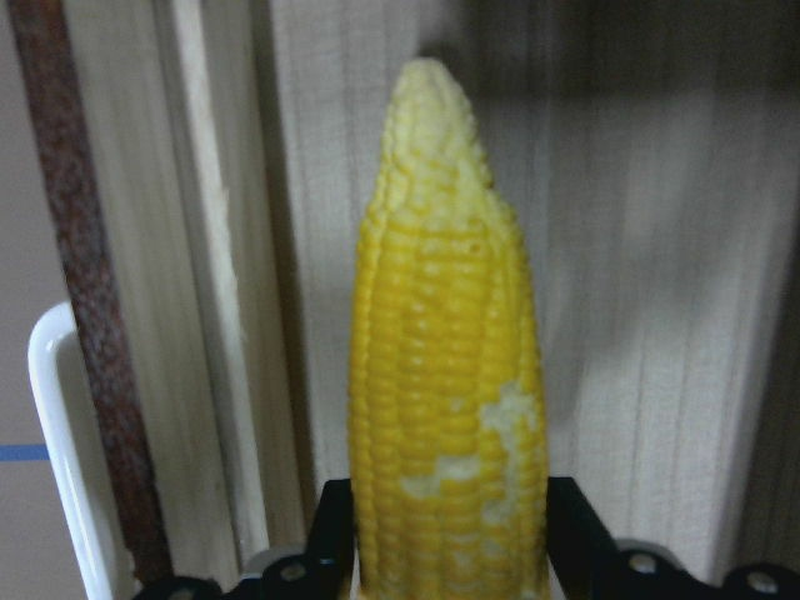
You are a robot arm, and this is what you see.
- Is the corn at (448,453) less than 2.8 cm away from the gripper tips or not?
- No.
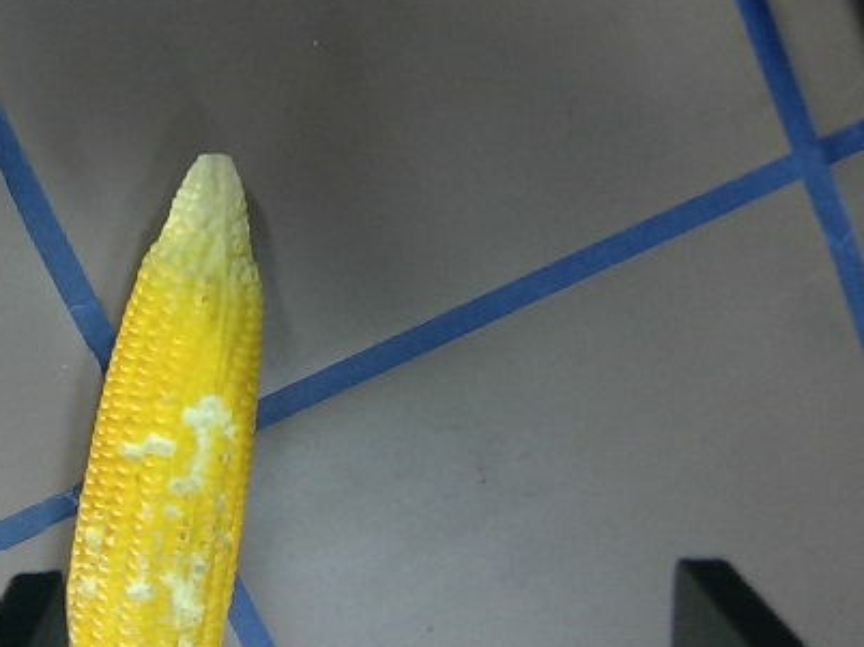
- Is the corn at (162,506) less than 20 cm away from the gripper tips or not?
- Yes.
